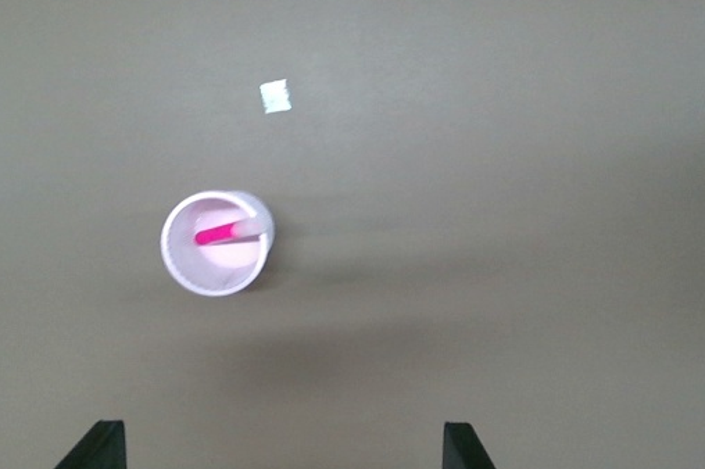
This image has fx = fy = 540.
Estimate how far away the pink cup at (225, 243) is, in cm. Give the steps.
True size ≈ 10.0 cm
Opposite edges: (160, 243), (272, 243)
Size in pixels = 272 − 160 = 112 px
Distance = focal length × true size ÷ size in pixels = 540 × 10.0 ÷ 112 = 48.2 cm
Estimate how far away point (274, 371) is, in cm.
57.7
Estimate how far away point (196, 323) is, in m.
0.569
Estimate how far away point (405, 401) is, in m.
0.581
